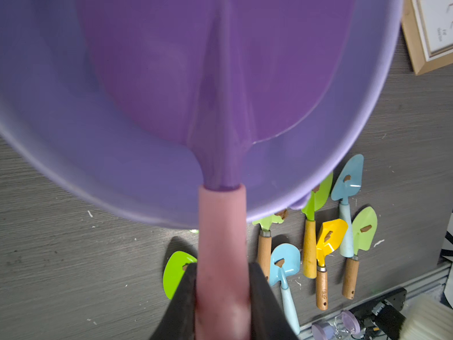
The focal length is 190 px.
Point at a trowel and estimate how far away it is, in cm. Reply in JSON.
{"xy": [365, 222], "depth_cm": 41.9}
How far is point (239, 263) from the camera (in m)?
0.072
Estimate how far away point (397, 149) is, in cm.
40.5
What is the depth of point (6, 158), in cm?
20.4
